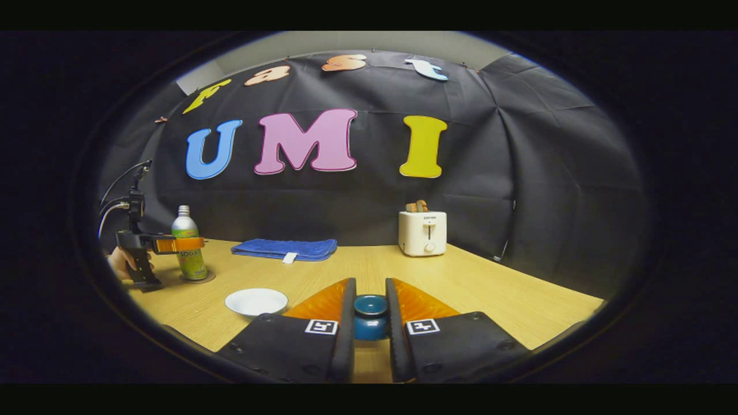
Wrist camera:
[INFO] distance from camera to the wooden table located at [490, 289]: 24 cm
[INFO] the dark blue teacup lid located at [371, 304] camera range: 11 cm
[INFO] d(the dark blue teacup lid located at [371, 304], the wooden table located at [490, 289]): 27 cm
[INFO] the white toaster located at [422, 232] depth: 46 cm
[INFO] the spot at [292, 215] distance from lens: 59 cm
